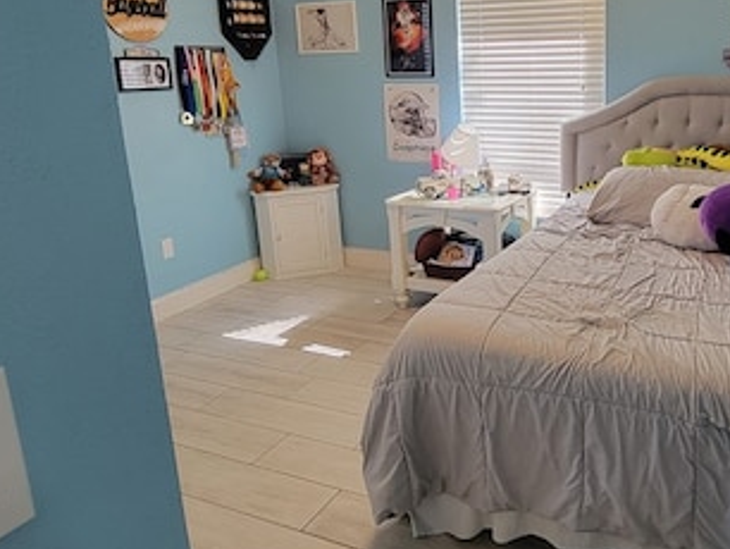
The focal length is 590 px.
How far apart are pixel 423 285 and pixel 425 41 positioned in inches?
60.8

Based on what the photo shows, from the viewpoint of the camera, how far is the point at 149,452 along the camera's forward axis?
727mm

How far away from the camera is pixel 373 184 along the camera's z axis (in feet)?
13.8

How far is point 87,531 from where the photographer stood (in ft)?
2.24

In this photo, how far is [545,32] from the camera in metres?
3.21

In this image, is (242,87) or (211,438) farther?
(242,87)

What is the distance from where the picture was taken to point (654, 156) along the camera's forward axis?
279 cm

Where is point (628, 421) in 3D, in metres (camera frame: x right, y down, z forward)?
(0.66, 0.36, 1.42)

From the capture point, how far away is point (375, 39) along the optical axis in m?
3.84

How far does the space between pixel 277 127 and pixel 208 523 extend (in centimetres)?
290

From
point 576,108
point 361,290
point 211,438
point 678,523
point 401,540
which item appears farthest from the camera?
point 361,290

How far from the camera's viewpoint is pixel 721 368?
132 cm

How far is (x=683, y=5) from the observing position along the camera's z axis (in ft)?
8.88

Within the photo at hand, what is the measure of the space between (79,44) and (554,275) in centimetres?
166

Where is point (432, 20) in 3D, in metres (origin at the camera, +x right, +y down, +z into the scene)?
(0.44, -1.62, 3.58)

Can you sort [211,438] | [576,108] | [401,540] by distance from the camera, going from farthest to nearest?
[576,108] → [211,438] → [401,540]

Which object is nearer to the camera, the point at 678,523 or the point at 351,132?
the point at 678,523

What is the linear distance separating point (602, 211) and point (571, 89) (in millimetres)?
1091

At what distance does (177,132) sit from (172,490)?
3.35 metres

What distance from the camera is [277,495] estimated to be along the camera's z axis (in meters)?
2.29

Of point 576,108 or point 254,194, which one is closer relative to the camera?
point 576,108

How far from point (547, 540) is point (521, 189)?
85.1 inches

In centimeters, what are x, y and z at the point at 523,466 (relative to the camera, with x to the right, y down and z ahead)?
(45, 51, 166)
